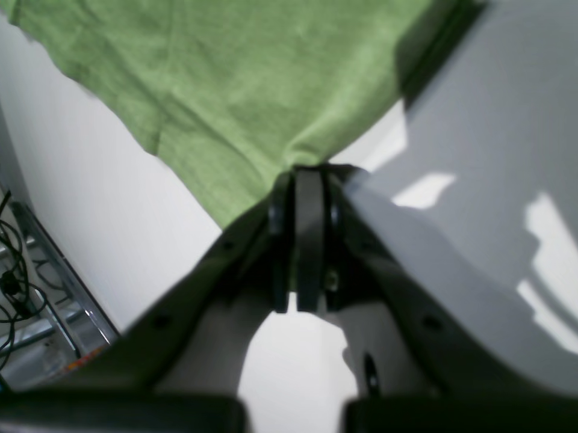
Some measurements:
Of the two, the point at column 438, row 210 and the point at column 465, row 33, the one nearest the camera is the point at column 465, row 33.
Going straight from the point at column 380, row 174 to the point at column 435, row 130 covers 2 cm.
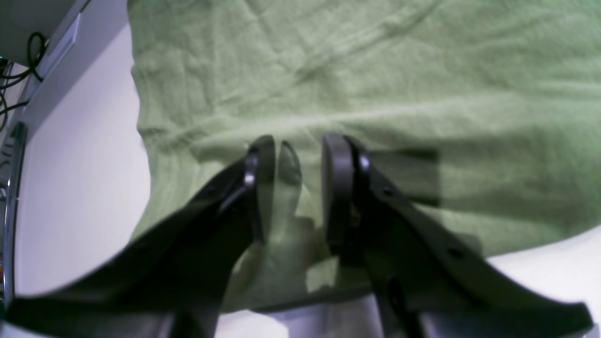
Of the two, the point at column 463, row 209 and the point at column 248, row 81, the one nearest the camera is the point at column 463, row 209.
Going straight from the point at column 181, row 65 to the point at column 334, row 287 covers 21 cm.
